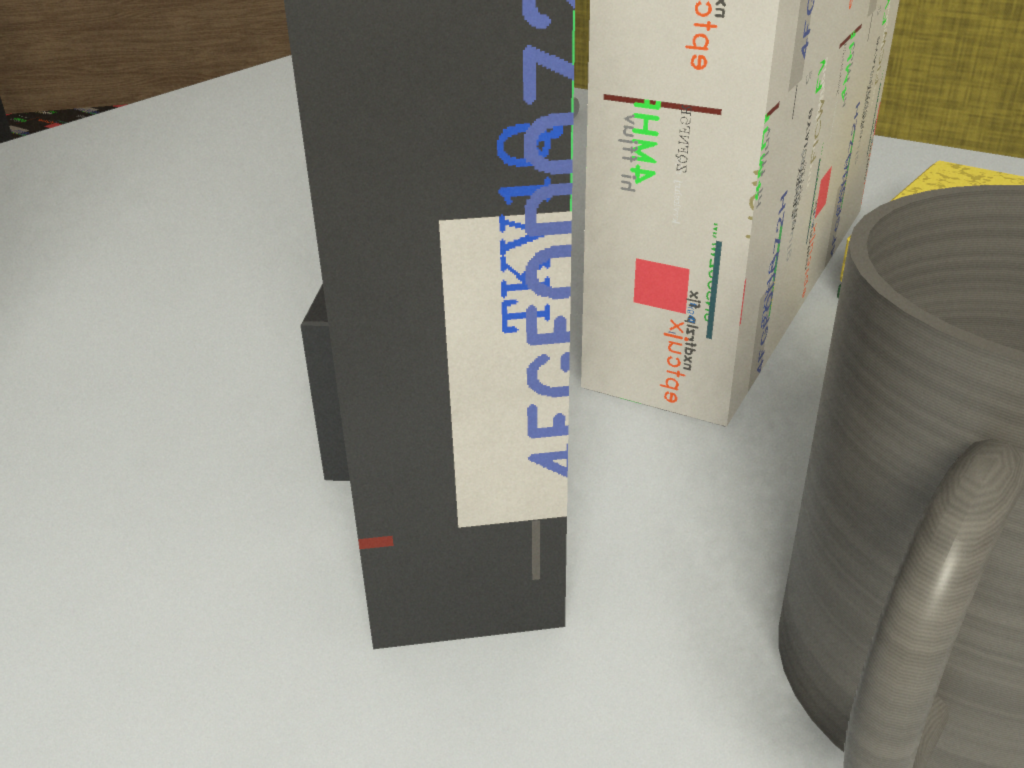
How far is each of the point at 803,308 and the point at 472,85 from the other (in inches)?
9.22

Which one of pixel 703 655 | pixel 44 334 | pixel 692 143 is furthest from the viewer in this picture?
pixel 44 334

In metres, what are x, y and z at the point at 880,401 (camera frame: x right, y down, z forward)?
(0.062, 0.003, 0.161)

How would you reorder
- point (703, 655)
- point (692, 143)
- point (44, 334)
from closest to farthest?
point (703, 655) → point (692, 143) → point (44, 334)

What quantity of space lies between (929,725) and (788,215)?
17.1 cm

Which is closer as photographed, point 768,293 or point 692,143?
point 692,143

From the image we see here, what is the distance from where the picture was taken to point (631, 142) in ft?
0.867

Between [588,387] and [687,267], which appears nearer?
[687,267]

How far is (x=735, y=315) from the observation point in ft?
0.900

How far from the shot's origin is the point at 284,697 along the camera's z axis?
212 millimetres

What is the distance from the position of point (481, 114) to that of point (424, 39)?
1.5cm

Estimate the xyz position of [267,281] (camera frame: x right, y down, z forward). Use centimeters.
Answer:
(-9.8, -4.1, 38.7)

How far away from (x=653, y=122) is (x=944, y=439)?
136 mm

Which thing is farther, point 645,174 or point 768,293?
point 768,293

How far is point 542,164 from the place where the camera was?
0.165 m

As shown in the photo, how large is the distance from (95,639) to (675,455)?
0.531 feet

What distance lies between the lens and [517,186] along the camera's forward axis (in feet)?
0.547

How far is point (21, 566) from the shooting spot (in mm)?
249

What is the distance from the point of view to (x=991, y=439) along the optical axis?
0.478 feet

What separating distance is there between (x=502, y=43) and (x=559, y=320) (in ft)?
0.171

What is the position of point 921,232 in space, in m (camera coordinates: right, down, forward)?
(0.083, -0.031, 0.195)

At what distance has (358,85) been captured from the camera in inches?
6.07

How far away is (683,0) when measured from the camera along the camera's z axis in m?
0.239
